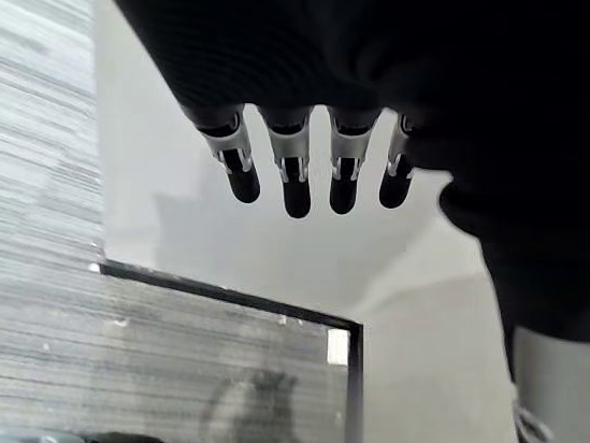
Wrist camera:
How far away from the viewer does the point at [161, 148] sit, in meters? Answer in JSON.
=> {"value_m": 0.369}
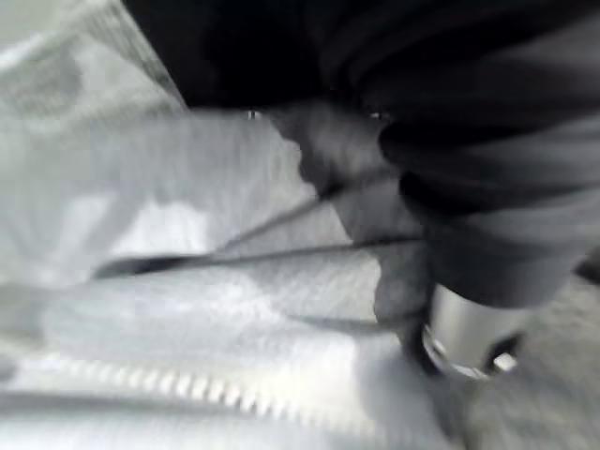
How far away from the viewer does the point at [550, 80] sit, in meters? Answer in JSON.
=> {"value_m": 0.091}
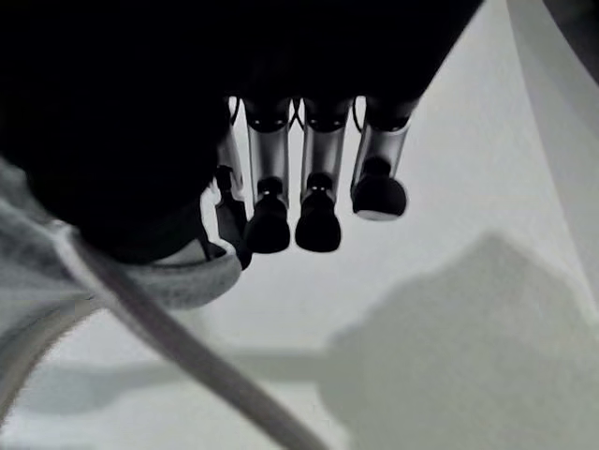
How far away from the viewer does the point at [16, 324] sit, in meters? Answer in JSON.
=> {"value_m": 0.086}
